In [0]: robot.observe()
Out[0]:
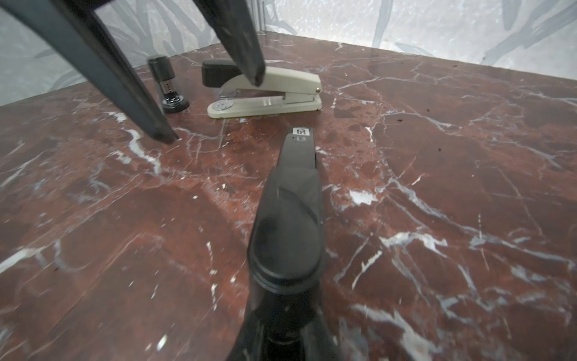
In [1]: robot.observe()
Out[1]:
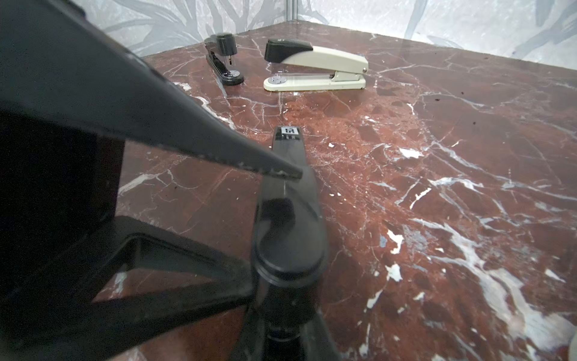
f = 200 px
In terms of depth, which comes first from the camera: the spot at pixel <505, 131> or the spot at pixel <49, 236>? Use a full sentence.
Comparing the spot at pixel <505, 131> and the spot at pixel <49, 236>, the smaller distance from the camera belongs to the spot at pixel <49, 236>.
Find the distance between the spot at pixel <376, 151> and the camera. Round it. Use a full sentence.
The estimated depth of the spot at pixel <376, 151> from the camera is 21 centimetres.
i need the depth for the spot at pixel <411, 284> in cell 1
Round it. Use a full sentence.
The depth at the spot at pixel <411, 284> in cell 1 is 12 centimetres.
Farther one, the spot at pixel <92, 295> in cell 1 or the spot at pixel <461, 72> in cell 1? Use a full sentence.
Comparing how far the spot at pixel <92, 295> in cell 1 and the spot at pixel <461, 72> in cell 1 are from the camera, the farther is the spot at pixel <461, 72> in cell 1.
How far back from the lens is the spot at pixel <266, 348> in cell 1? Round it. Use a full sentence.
The estimated depth of the spot at pixel <266, 348> in cell 1 from the camera is 6 centimetres.
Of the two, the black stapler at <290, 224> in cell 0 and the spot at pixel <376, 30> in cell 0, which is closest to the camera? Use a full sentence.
Between the spot at pixel <376, 30> in cell 0 and the black stapler at <290, 224> in cell 0, the nearer to the camera turns out to be the black stapler at <290, 224> in cell 0.
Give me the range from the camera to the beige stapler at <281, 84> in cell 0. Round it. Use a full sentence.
Along the camera's viewing axis, the beige stapler at <281, 84> in cell 0 is 25 centimetres out.
